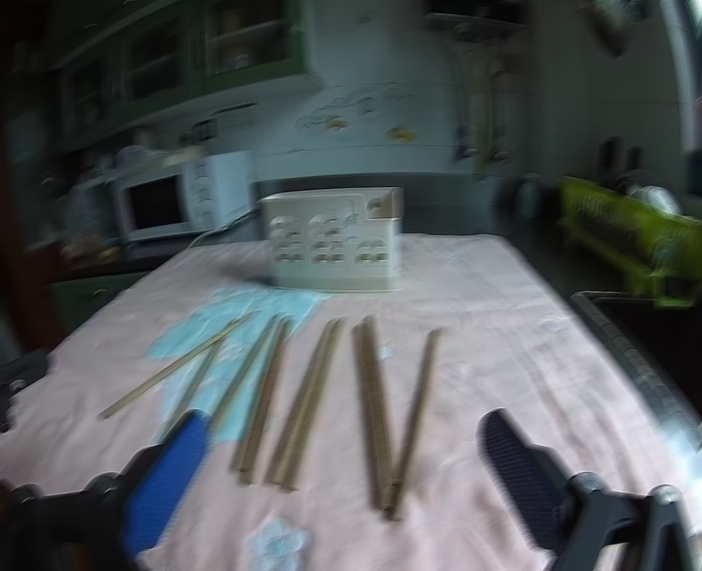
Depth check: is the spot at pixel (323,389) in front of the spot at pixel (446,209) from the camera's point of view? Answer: Yes
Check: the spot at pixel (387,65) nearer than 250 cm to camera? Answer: Yes
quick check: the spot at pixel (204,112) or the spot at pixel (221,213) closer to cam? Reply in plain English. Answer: Between the spot at pixel (221,213) and the spot at pixel (204,112), the nearer to the camera turns out to be the spot at pixel (221,213).
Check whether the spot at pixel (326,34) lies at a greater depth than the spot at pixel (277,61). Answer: Yes
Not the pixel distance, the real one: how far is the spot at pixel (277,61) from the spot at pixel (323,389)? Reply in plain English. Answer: The vector from the spot at pixel (277,61) to the spot at pixel (323,389) has a length of 94 cm.
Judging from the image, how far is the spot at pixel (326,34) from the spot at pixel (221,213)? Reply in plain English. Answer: From the spot at pixel (326,34) to the spot at pixel (221,213) it is 81 cm.
